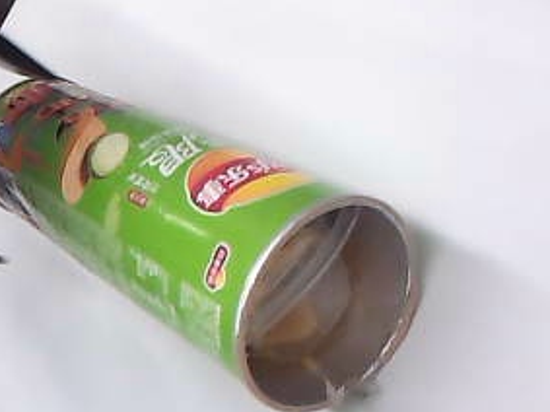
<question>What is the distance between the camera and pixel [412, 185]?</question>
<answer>roughly 31.5cm</answer>
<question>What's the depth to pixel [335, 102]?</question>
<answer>roughly 35.5cm</answer>
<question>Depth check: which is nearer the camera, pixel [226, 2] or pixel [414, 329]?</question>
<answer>pixel [414, 329]</answer>
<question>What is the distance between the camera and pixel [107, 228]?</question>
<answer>roughly 29.3cm</answer>
